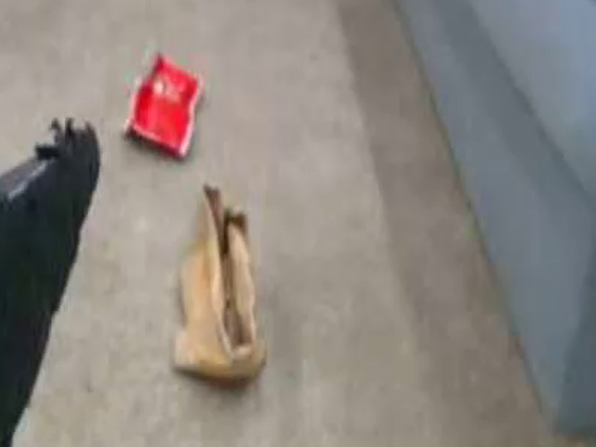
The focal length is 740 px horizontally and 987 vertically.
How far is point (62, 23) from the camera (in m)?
1.203
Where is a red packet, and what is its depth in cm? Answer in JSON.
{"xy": [168, 95], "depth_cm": 97.9}
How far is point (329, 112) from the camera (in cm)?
108.0
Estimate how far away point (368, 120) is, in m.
1.076
